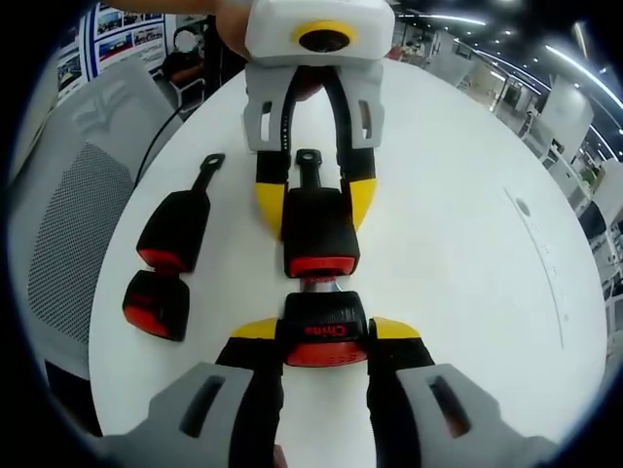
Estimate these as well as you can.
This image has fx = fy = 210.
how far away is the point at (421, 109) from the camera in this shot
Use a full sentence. Relative to the camera, the point at (421, 109) sits at a depth of 36.9 centimeters.
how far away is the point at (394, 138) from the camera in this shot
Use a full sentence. Relative to the camera, the point at (394, 138) sits at a depth of 28.3 centimeters.
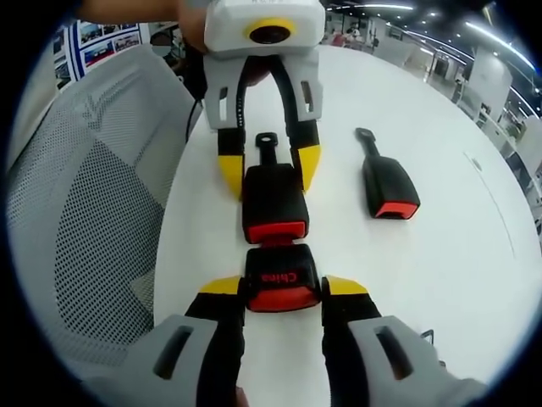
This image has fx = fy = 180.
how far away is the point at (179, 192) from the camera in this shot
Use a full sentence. Relative to the camera, the point at (179, 192) sits at a depth of 18.5 centimeters.
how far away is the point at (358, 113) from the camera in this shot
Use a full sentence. Relative to the camera, the point at (358, 113) sits at a depth of 29.5 centimeters.
